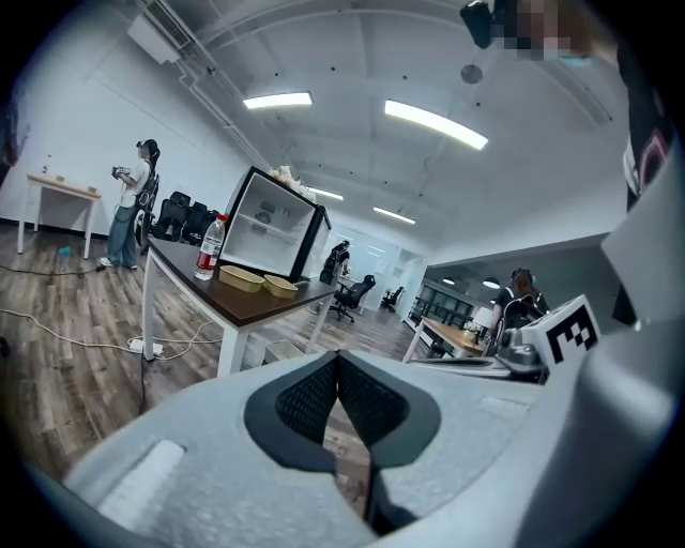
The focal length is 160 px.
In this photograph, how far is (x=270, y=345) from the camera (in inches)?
50.05

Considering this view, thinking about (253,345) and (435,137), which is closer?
(253,345)

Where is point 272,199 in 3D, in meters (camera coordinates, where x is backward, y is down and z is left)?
(-0.881, -0.428, 0.394)

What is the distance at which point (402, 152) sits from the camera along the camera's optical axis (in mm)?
2888

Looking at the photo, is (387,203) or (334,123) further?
(387,203)

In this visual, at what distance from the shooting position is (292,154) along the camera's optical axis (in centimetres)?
416.8

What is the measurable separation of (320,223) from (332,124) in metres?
3.368

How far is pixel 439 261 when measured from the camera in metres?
4.384

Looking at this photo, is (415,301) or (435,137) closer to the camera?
(435,137)

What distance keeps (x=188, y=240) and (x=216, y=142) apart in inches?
82.86

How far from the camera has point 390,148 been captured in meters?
2.915

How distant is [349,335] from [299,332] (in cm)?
90.1

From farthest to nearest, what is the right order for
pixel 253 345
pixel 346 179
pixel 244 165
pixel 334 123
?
pixel 346 179 > pixel 244 165 > pixel 334 123 > pixel 253 345

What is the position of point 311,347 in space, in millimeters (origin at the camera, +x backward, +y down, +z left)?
(-1555, 784, 270)

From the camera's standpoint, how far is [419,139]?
2388mm

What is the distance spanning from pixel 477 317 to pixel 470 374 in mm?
1858

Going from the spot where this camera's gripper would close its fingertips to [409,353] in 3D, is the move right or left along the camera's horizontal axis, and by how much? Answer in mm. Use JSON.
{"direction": "right", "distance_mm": 960}

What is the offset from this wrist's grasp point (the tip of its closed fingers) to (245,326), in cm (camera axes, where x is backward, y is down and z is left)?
(-27.4, 9.6, 25.5)

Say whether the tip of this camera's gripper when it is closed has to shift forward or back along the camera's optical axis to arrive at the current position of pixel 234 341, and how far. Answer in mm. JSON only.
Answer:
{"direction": "forward", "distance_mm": 268}

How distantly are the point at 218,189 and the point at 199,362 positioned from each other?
3.591 m

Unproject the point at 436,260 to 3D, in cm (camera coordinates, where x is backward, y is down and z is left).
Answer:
(-458.7, -32.5, -305.0)

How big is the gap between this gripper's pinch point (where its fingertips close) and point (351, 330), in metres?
2.868

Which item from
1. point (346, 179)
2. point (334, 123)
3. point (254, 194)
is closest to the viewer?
point (254, 194)

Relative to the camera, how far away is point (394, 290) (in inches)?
219.05

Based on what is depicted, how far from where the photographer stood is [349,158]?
371.7 cm

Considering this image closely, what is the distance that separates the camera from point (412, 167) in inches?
126.35

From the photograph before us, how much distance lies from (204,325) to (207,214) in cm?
198.0
